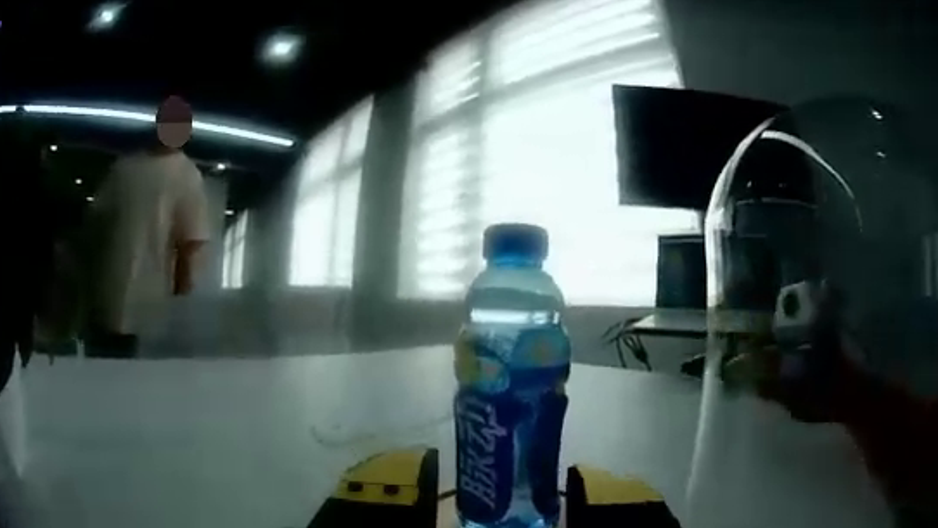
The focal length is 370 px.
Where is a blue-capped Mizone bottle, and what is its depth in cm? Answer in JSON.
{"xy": [513, 341], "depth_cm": 19.7}
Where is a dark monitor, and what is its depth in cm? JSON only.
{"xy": [679, 137], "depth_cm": 88.0}
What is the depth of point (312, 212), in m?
3.57
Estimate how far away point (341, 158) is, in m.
3.19
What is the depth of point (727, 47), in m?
1.05
